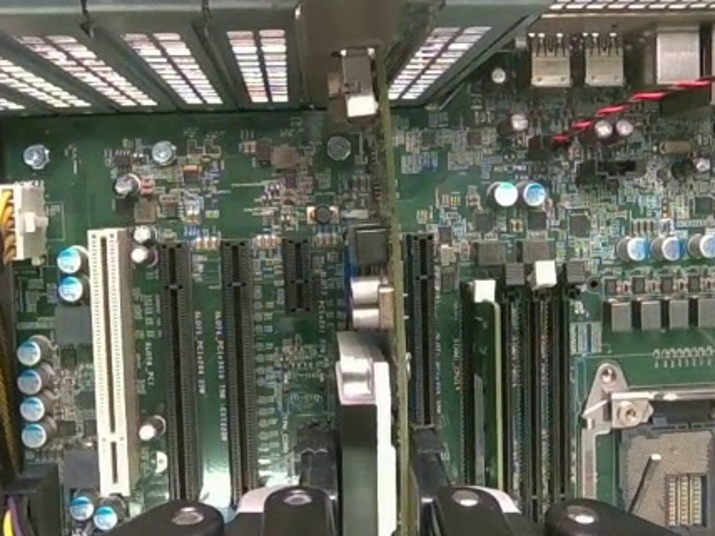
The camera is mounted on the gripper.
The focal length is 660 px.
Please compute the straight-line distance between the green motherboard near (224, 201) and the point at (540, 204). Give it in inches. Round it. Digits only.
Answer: 4
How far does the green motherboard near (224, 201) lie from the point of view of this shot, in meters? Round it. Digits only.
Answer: 0.22
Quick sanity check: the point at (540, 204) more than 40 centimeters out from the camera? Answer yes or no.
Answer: no
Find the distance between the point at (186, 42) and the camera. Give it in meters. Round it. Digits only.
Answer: 0.13
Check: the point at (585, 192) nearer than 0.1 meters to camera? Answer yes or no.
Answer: no
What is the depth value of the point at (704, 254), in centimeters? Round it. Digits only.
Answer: 23
